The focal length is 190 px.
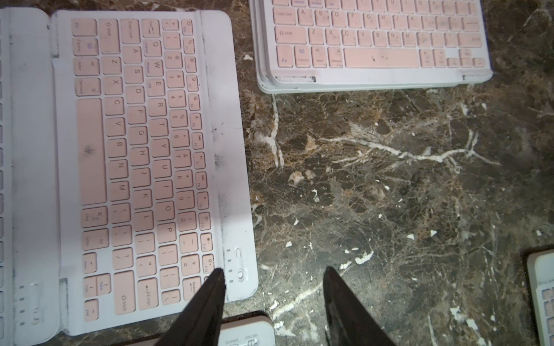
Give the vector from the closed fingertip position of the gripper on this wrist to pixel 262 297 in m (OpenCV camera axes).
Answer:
(-0.010, 0.059, 0.081)

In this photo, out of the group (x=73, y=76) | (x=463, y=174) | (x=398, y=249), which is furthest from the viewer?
(x=463, y=174)

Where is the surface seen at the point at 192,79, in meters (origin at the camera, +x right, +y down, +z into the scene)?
(-0.073, -0.075, 0.176)

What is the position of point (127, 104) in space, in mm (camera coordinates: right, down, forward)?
(-124, -52, 167)

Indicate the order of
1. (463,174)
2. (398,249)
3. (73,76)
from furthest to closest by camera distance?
(463,174) → (398,249) → (73,76)

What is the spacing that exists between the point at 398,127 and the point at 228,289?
230mm

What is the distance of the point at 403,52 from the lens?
20.3 cm

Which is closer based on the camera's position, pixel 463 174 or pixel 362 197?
pixel 362 197

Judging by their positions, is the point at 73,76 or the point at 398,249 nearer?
the point at 73,76

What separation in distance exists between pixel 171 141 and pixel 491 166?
35.7 centimetres

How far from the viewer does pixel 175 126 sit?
0.559 feet

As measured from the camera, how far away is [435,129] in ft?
0.732

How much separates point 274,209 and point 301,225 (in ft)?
0.100

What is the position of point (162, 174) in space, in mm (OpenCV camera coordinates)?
(-94, 5, 165)

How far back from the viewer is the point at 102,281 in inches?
5.95

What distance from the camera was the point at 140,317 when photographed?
15.4cm

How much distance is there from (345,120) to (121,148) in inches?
8.26

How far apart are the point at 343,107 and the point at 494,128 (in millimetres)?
200

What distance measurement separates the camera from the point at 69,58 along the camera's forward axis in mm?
162

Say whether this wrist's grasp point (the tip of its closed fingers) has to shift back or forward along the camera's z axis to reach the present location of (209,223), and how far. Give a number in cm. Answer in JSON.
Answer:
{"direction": "forward", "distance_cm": 7.4}

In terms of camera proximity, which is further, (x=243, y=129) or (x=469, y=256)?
(x=469, y=256)

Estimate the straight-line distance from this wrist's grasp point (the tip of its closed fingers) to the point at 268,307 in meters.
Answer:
0.105

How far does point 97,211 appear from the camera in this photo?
0.155 meters

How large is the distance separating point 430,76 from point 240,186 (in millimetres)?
227

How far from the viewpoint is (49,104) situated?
0.514ft

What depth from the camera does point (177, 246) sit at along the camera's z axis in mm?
164

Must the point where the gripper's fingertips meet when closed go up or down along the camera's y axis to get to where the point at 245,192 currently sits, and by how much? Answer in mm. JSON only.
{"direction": "up", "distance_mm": 30}
